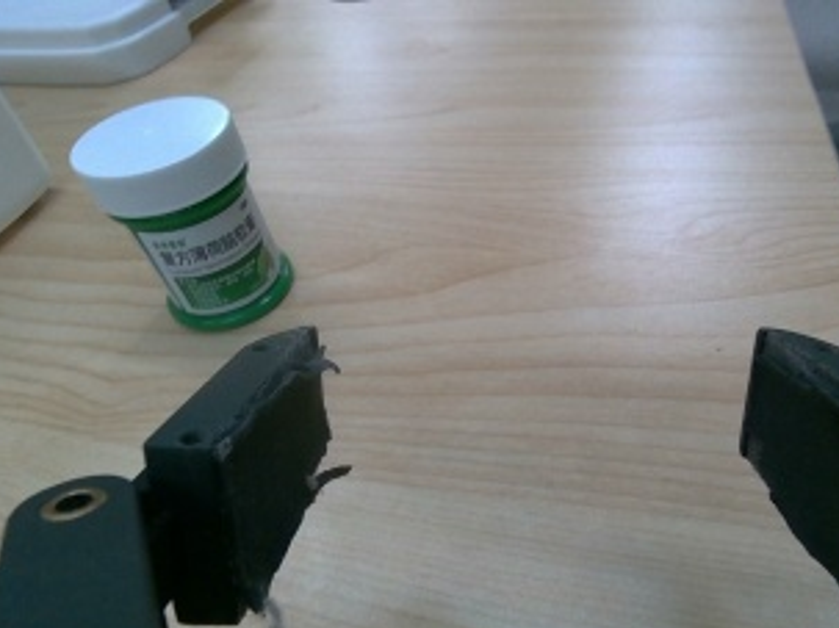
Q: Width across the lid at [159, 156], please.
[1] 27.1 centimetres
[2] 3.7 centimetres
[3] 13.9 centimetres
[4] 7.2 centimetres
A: [2]
